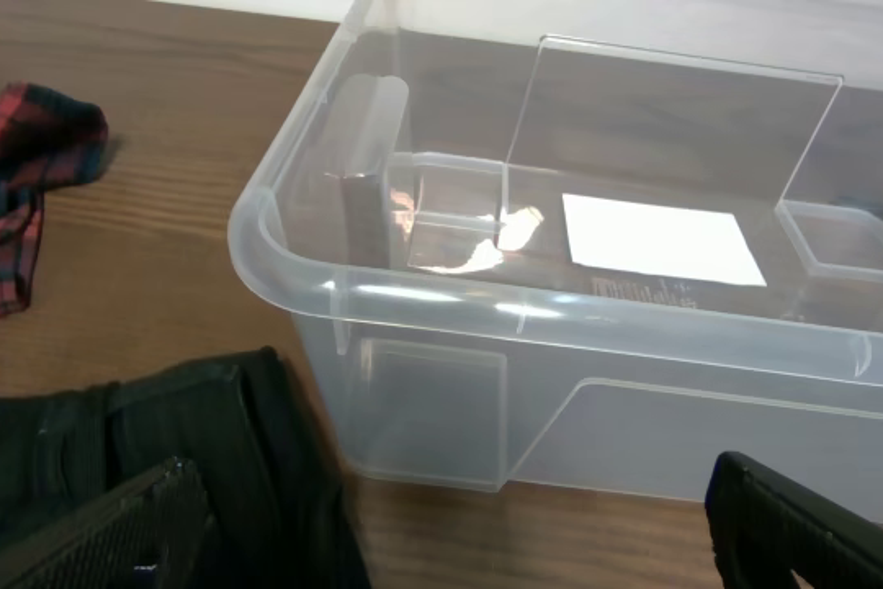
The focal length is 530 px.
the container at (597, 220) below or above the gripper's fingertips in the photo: above
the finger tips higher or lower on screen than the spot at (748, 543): higher
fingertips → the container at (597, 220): 29.7 cm
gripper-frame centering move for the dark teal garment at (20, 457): left: 15.9 cm, down: 7.0 cm
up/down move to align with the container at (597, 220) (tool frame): down: 4.0 cm
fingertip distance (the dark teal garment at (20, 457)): 19.2 cm
